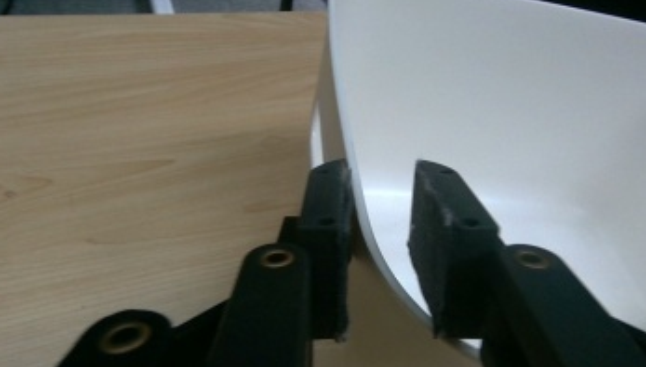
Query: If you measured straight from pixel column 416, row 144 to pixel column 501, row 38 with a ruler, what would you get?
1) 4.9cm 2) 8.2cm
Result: 2
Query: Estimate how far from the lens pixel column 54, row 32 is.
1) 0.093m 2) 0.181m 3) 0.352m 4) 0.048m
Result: 3
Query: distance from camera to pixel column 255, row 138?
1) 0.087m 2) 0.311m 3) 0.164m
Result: 2
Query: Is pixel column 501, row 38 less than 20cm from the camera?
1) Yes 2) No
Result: 2
